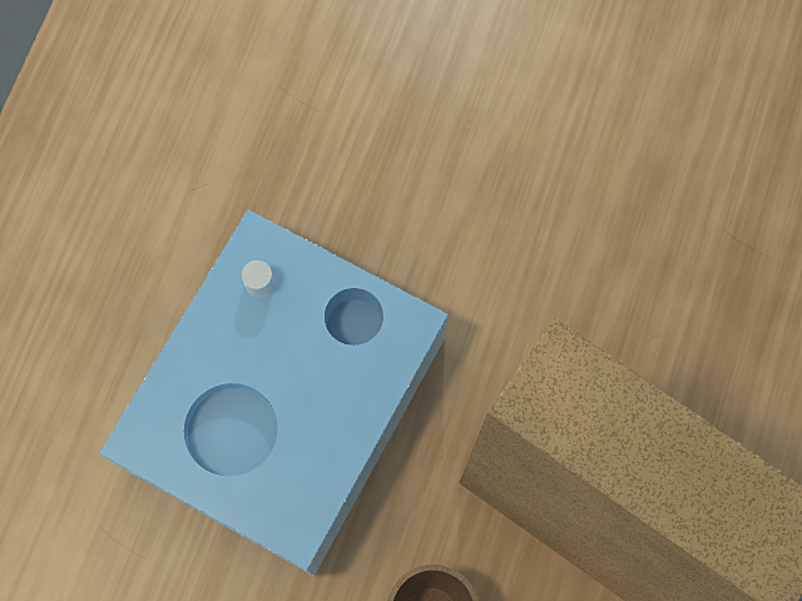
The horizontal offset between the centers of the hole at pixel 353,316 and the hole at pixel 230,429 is 9 centimetres.
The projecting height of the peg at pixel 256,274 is 2 centimetres.
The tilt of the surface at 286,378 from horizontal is 0 degrees.
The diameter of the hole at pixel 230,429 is 5 centimetres.
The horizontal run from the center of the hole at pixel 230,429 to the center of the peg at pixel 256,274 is 8 centimetres.
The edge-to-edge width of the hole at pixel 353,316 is 3 centimetres.
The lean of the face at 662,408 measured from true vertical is 90 degrees.
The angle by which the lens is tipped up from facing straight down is 15 degrees.
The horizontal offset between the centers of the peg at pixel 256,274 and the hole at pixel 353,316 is 6 centimetres.
